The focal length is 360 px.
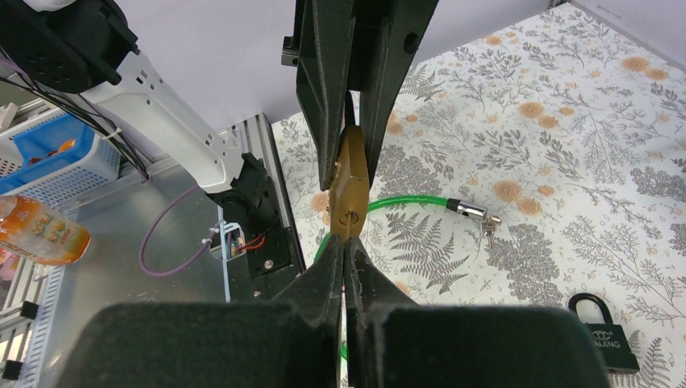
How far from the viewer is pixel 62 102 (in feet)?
2.15

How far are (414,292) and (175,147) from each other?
36.8 centimetres

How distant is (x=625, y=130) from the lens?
21.64 inches

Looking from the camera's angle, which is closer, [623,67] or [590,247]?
[590,247]

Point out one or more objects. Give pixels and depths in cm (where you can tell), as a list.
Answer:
- black padlock (600,336)
- metal ferrule (471,210): 52.1 cm

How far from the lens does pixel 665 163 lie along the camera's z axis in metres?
0.50

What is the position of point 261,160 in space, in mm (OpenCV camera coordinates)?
(-166, -68, 726)

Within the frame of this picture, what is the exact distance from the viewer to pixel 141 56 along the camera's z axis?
39.0 centimetres

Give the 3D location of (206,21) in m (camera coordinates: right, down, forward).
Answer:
(-0.248, -0.314, 0.650)

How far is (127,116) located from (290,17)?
0.41 meters

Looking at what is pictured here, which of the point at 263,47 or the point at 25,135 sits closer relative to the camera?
the point at 263,47

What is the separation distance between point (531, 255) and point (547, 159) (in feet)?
0.56

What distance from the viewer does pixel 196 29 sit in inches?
25.69

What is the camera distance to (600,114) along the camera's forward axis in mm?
579

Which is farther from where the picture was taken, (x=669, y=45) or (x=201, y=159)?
(x=669, y=45)

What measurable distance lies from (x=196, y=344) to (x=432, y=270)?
502mm

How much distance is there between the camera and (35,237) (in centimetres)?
62.7

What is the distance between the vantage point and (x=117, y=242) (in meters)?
0.71
